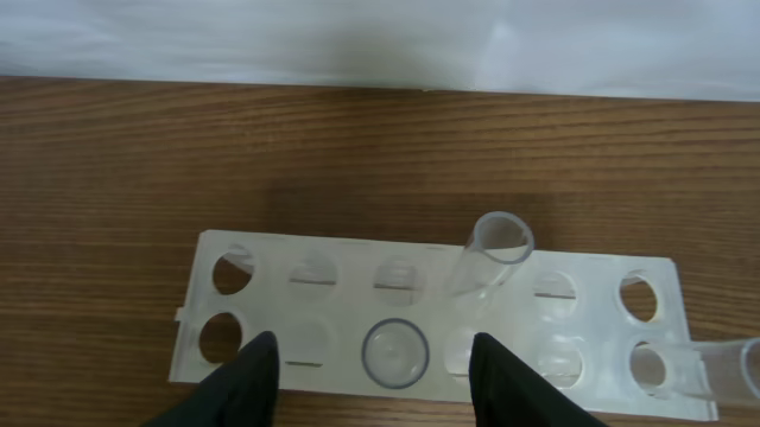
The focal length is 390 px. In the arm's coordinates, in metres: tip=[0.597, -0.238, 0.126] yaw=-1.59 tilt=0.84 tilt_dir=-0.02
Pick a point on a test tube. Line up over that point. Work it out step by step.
Test tube: at (697, 384)
Where the gripper would land: (372, 359)
Error right in the image ≈ 0.108 m
Error up in the image ≈ -0.004 m
Image right, in the arm's axes = (cos(yaw), sin(yaw)) = (cos(-1.59), sin(-1.59)) = (-0.019, -1.000)
Image up, in the arm's axes = (-sin(yaw), cos(yaw)) = (1.000, -0.019)
Move = error right × image right + error up × image up = 0.108 × (-0.019, -1.000) + (-0.004) × (1.000, -0.019) = (-0.006, -0.108) m
Goal = tip + move = (0.597, -0.238) + (-0.006, -0.108) = (0.591, -0.346) m
Distance to move = √((-0.006)² + (-0.108)²) = 0.108 m
Lined up before the move (within 0.02 m)? 0.108 ≥ 0.02, so no
